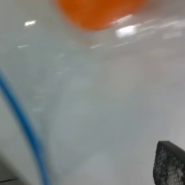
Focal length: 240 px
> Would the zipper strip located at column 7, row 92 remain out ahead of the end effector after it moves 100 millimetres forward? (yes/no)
Yes.
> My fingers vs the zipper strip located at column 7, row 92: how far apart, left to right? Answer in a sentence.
To be in line with the zipper strip located at column 7, row 92, the fingertips should slide 98 millimetres left.
